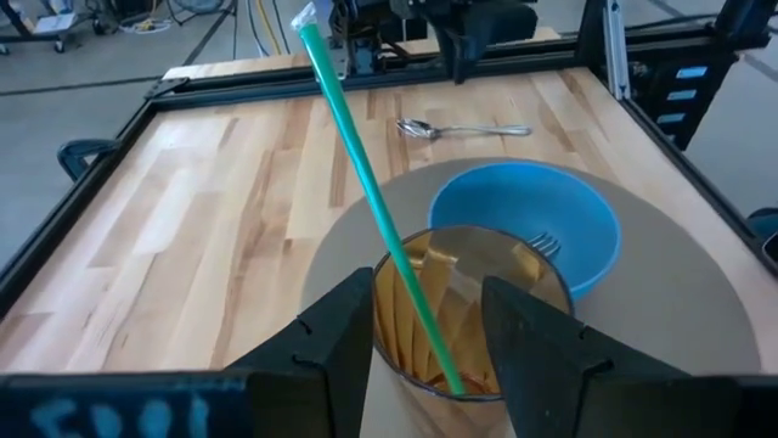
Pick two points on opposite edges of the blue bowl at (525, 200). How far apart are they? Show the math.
True span: about 14.6 cm
Edges: (454, 178), (615, 258)
Span in pixels = sqrt((615 - 454)^2 + (258 - 178)^2) = 180 px
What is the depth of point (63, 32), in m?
3.37
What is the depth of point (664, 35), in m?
0.65
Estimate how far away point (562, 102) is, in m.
0.57
